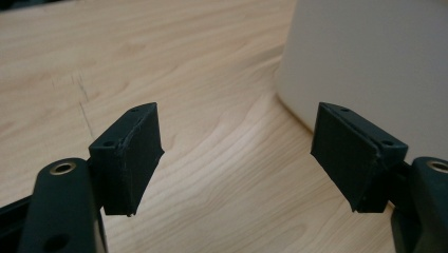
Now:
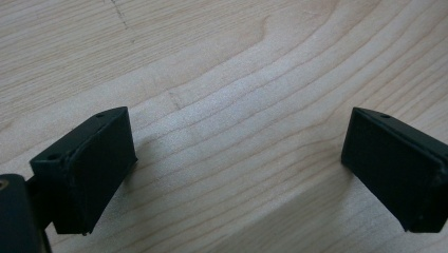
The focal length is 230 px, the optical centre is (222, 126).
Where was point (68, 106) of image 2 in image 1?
hidden
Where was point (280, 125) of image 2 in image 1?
[174, 198]
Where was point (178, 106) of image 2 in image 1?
hidden
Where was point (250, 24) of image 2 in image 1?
[167, 138]
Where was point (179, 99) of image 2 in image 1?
hidden
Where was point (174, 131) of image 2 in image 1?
hidden
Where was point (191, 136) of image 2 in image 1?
hidden
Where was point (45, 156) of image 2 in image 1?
on the gripper
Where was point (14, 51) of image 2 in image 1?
[26, 159]
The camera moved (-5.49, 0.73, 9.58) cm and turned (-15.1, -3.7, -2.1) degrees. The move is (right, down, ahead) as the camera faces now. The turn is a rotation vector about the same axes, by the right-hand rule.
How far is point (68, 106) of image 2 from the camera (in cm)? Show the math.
Match in image 1: hidden, so can't triangulate
Estimated depth: about 10.4 cm
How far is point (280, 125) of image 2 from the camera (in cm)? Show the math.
Match in image 1: (174, 198)
Lens distortion: small
Corrected for the turn = (174, 198) rotated by (15.1, 3.7, 2.1) degrees = (190, 133)
Shift in x = 190 - 280 = -90 px
Pixels from centre = 190 - 222 = -32 px
Depth = (focal length * move right - pixels from centre * move ahead) / shift = (230 * (-5.49) - (-32) * 9.58) / (-90) = (-1262.7 - (-306.56)) / (-90) = -956.14 / (-90) = 10.6 cm
